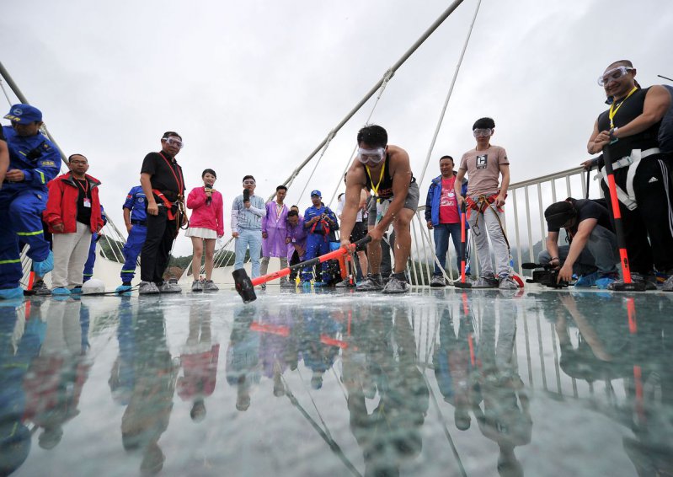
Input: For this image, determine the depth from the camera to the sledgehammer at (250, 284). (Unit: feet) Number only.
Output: 8.5
